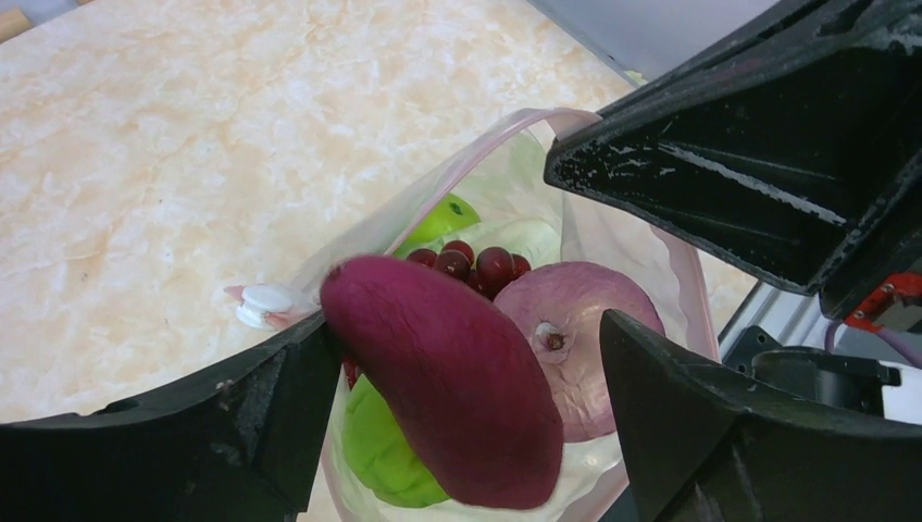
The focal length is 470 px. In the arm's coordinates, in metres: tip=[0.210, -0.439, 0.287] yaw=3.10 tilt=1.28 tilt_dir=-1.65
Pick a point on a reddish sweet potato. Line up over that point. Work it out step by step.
Reddish sweet potato: at (436, 347)
Where the gripper would land: (468, 322)
Error right in the picture ≈ -0.012 m
Error up in the picture ≈ -0.015 m
Picture right, in the arm's axes = (cos(yaw), sin(yaw)) = (cos(3.10), sin(3.10)) = (-0.999, 0.042)
Picture up, in the arm's axes = (-sin(yaw), cos(yaw)) = (-0.042, -0.999)
Move = error right × picture right + error up × picture up = -0.012 × (-0.999, 0.042) + (-0.015) × (-0.042, -0.999) = (0.013, 0.014) m
New position = tip + move = (0.210, -0.439) + (0.013, 0.014) = (0.223, -0.425) m
Distance to move = √(0.013² + 0.014²) = 0.019 m
Already lined up (within 0.02 m)? 0.019 < 0.02, so yes
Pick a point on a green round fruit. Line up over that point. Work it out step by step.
Green round fruit: at (382, 461)
Where the gripper would land: (468, 322)
Error right in the picture ≈ -0.026 m
Error up in the picture ≈ -0.041 m
Picture right, in the arm's axes = (cos(yaw), sin(yaw)) = (cos(3.10), sin(3.10)) = (-0.999, 0.042)
Picture up, in the arm's axes = (-sin(yaw), cos(yaw)) = (-0.042, -0.999)
Move = error right × picture right + error up × picture up = -0.026 × (-0.999, 0.042) + (-0.041) × (-0.042, -0.999) = (0.028, 0.040) m
New position = tip + move = (0.210, -0.439) + (0.028, 0.040) = (0.238, -0.399) m
Distance to move = √(0.028² + 0.040²) = 0.049 m
Already lined up (within 0.02 m)? 0.049 ≥ 0.02, so no
